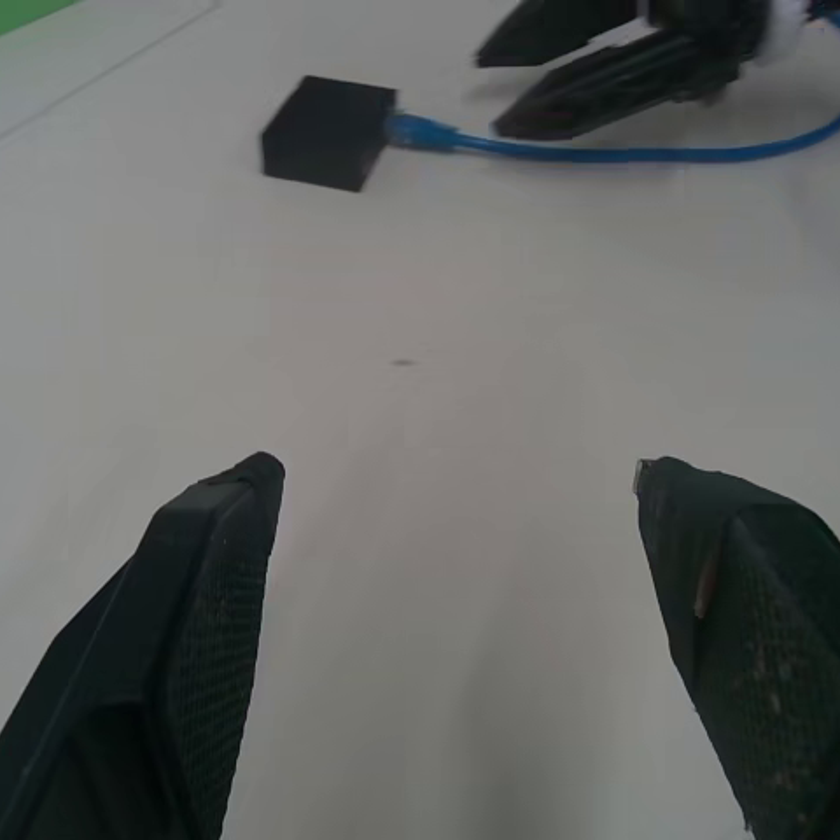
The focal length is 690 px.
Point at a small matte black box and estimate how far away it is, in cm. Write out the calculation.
Position in the image: (324, 140)
Opposite edges: (272, 122), (386, 143)
Span in the image = sqrt((386 - 272)**2 + (143 - 122)**2) = 116 px
Real span ~ 4.8 cm
Distance = focal length * real span / span in the image = 690 * 4.8 / 116 = 28.6 cm
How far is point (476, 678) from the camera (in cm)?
14.4
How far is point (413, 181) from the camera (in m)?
0.283
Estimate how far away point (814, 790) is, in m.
0.061
